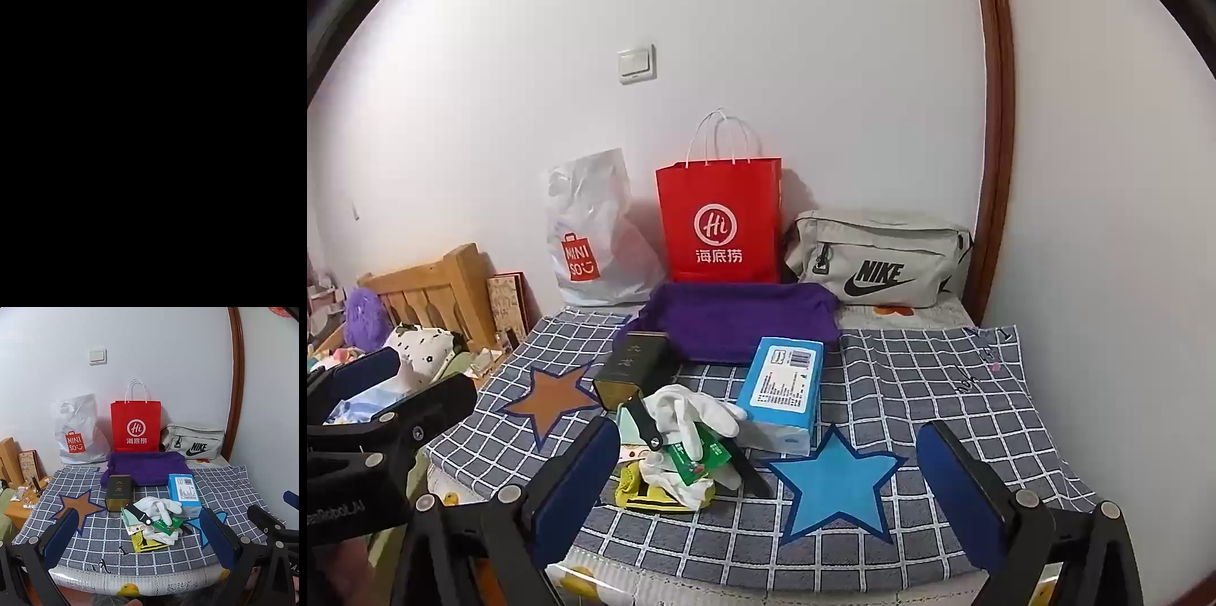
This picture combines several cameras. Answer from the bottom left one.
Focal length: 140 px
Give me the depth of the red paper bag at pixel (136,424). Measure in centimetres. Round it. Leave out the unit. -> 65
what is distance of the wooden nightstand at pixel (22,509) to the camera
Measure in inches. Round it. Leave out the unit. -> 20
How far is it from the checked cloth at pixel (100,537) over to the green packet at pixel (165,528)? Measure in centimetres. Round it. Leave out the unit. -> 18
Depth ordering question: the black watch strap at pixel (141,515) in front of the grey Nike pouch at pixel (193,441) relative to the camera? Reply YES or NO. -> YES.
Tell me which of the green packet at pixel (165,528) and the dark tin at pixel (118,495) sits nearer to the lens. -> green packet
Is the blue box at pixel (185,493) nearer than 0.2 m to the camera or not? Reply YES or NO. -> NO.
